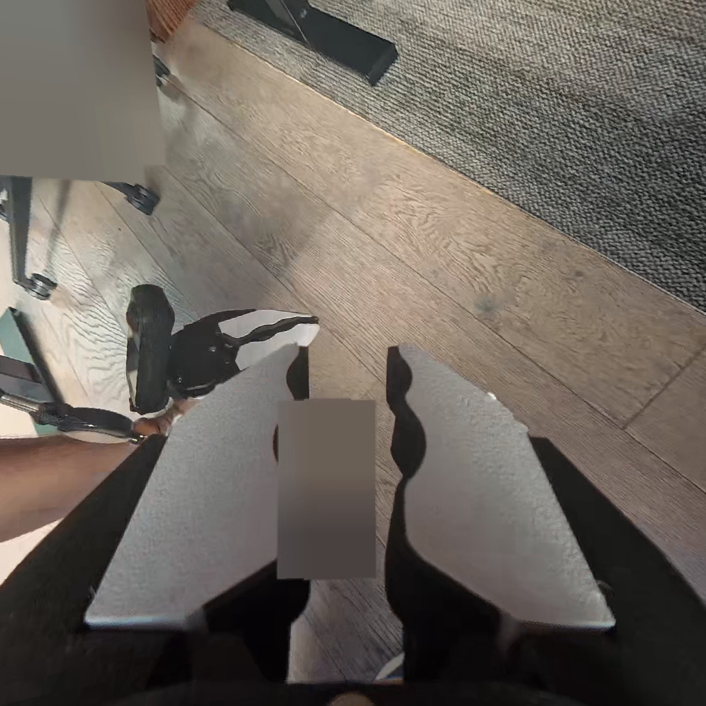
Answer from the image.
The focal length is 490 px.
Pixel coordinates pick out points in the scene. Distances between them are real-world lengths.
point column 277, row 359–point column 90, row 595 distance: 65 millimetres.
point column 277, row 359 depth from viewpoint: 117 millimetres.
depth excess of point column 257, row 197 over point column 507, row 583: 961 millimetres.
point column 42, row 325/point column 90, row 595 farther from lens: Point column 42, row 325.
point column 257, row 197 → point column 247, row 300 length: 232 millimetres.
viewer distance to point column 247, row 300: 948 millimetres.
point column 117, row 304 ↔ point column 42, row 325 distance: 292 millimetres.
